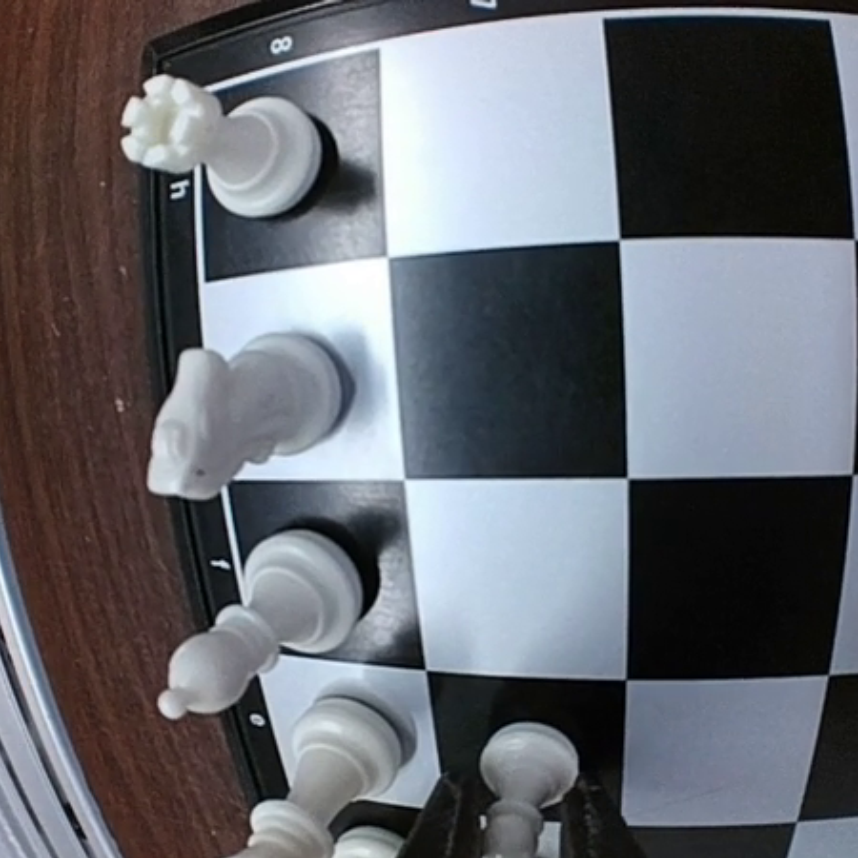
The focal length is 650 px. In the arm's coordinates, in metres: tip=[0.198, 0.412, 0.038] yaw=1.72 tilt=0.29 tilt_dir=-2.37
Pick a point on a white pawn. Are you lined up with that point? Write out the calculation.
White pawn: at (525, 759)
Where the gripper would land: (519, 799)
Gap right in the image ~ 0.000 m
Gap up in the image ~ 0.007 m
Image right, in the arm's axes = (cos(yaw), sin(yaw)) = (cos(1.72), sin(1.72)) = (-0.149, 0.989)
Image up, in the arm's axes = (-sin(yaw), cos(yaw)) = (-0.989, -0.149)
Move = gap right * image right + gap up * image up = 0.000 * (-0.149, 0.989) + 0.007 * (-0.989, -0.149) = (-0.007, -0.001) m
New position = tip + move = (0.198, 0.412) + (-0.007, -0.001) = (0.191, 0.411) m
Distance to move = sqrt((-0.007)**2 + (-0.001)**2) = 0.007 m
Lined up (within 0.02 m)? 0.007 < 0.02, so yes
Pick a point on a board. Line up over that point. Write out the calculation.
Board: at (731, 363)
Where the gripper would land: (519, 799)
Gap right in the image ~ 0.028 m
Gap up in the image ~ 0.067 m
Image right, in the arm's axes = (cos(yaw), sin(yaw)) = (cos(1.72), sin(1.72)) = (-0.149, 0.989)
Image up, in the arm's axes = (-sin(yaw), cos(yaw)) = (-0.989, -0.149)
Move = gap right * image right + gap up * image up = 0.028 * (-0.149, 0.989) + 0.067 * (-0.989, -0.149) = (-0.070, 0.018) m
New position = tip + move = (0.198, 0.412) + (-0.070, 0.018) = (0.128, 0.430) m
Distance to move = sqrt((-0.070)**2 + 0.018**2) = 0.072 m
Lined up to begin with (within 0.02 m)? 0.072 >= 0.02, so no
